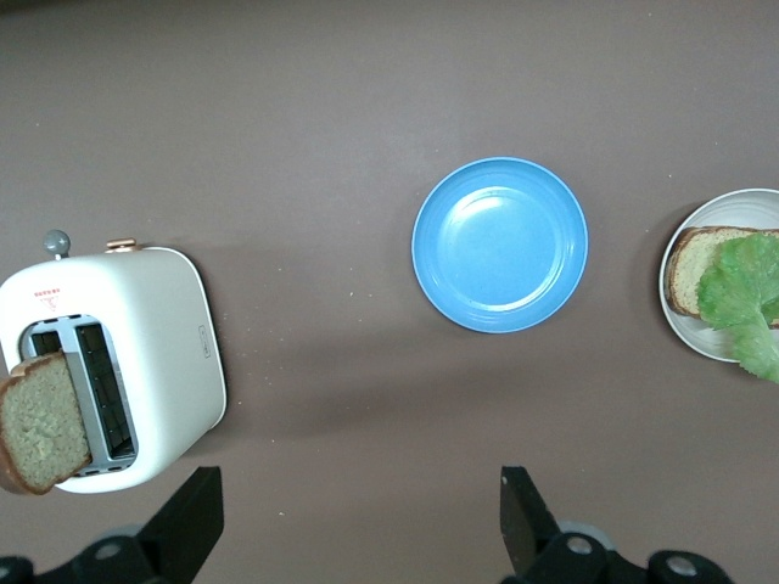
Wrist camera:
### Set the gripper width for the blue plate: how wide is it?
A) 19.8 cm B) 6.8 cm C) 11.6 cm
A

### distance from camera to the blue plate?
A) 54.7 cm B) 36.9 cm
A

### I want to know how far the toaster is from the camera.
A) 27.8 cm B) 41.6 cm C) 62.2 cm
B

